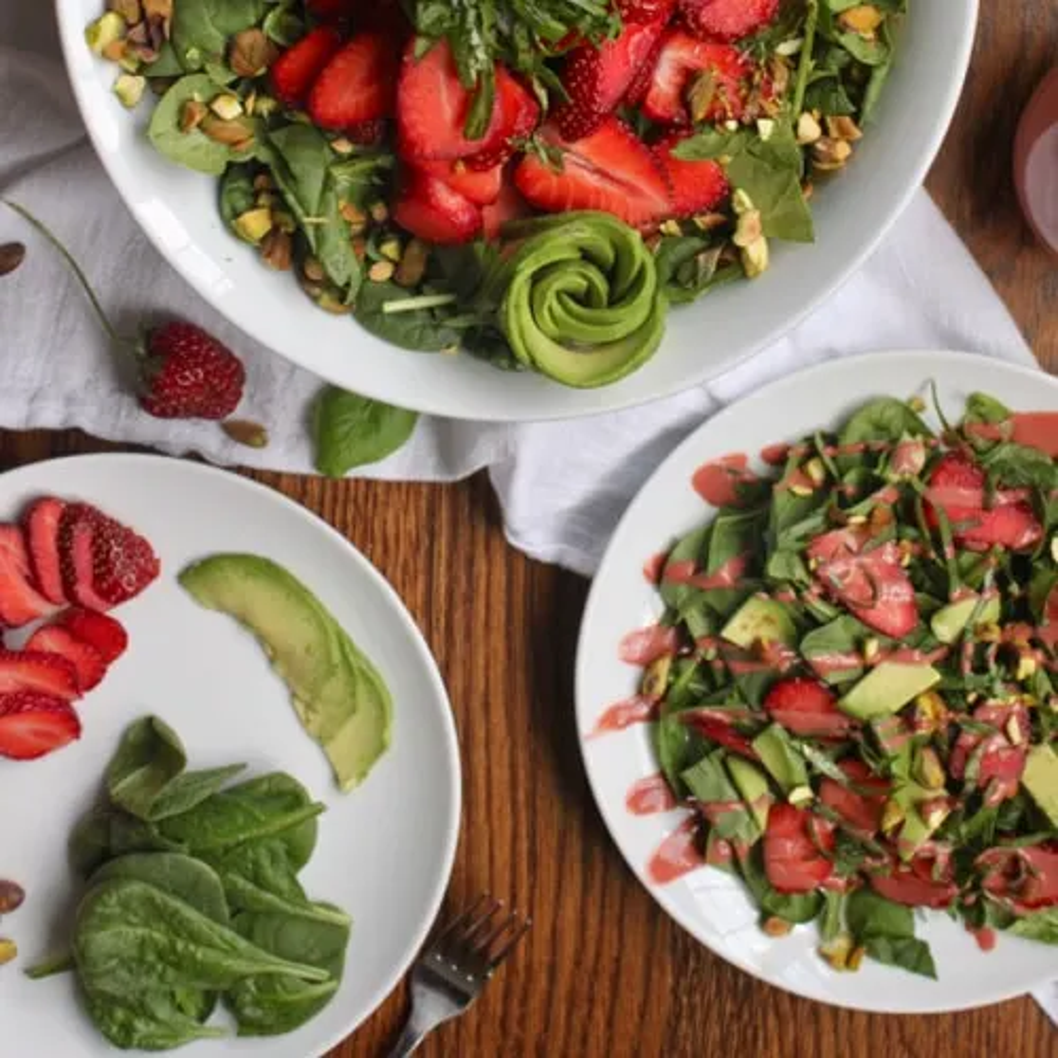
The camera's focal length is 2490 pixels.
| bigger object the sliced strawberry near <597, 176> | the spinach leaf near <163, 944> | the spinach leaf |
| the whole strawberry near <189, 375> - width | 0.03m |
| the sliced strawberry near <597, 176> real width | 0.03m |
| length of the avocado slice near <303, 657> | 0.09m |
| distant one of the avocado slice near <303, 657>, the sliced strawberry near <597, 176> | the avocado slice |
